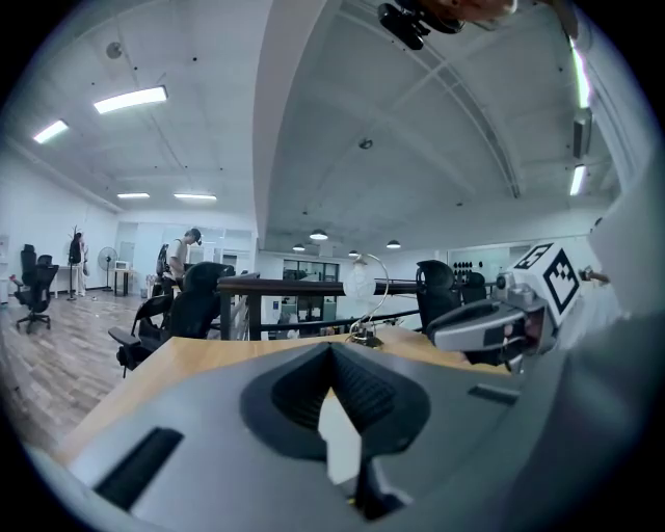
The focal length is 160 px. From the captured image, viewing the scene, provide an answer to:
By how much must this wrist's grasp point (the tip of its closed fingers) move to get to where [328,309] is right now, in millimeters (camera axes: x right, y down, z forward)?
(-102, 1966, 6893)

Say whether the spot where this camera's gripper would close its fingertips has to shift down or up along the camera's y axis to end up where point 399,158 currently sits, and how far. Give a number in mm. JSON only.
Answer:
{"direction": "up", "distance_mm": 2123}

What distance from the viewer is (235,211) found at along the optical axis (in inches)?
163.17

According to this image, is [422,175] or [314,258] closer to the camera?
[422,175]

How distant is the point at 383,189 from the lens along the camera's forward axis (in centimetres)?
361.3

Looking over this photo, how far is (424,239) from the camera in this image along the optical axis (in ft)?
16.843

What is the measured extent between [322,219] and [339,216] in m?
0.613

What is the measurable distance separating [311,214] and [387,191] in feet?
8.213

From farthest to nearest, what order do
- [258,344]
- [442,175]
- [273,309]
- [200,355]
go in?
[273,309]
[442,175]
[258,344]
[200,355]

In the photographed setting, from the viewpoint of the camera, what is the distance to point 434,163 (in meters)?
2.512

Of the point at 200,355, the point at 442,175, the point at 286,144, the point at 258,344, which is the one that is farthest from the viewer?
the point at 442,175

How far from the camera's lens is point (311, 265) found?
6.831m

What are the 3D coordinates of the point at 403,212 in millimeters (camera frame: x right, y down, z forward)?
(2357, -1710, 4662)

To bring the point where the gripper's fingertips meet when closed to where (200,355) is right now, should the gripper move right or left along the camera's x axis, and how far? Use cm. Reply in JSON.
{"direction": "left", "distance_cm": 44.5}

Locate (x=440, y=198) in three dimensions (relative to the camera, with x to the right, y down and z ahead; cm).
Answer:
(306.6, -186.4, 368.7)

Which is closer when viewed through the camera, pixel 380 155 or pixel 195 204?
pixel 380 155

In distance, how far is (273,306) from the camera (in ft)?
22.734

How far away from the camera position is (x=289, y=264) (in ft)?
21.475

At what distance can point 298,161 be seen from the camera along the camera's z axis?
9.111 ft

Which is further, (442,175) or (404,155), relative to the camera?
(442,175)

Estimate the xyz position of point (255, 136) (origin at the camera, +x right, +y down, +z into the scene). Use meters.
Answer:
(-0.631, -1.073, 1.009)

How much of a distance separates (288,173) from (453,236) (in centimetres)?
515.5

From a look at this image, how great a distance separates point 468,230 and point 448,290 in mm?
5001

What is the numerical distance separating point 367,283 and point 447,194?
4.577 meters

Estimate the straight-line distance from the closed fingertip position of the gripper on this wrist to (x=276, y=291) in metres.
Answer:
0.675

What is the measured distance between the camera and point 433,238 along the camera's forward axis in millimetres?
4843

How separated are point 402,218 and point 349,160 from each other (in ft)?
10.549
